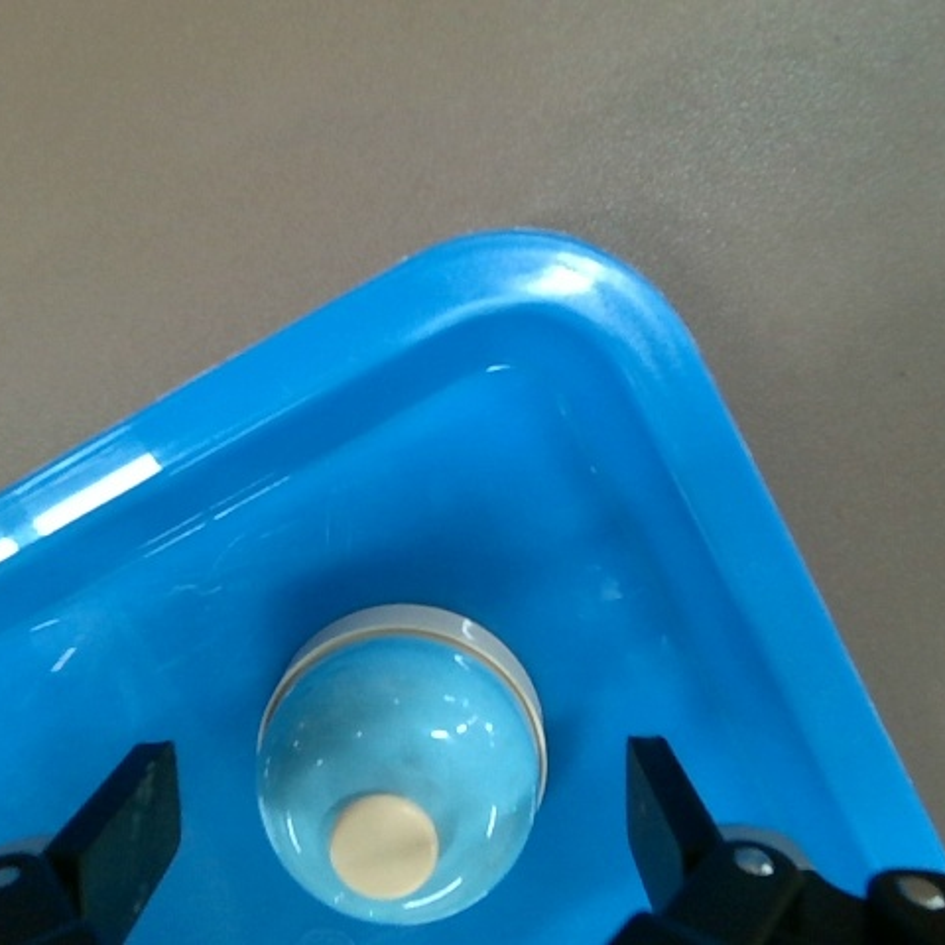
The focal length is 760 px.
sideways move to the tray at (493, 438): right: 0.020 metres
the tray vertical alignment error from the gripper axis, hand camera: up: 0.067 metres
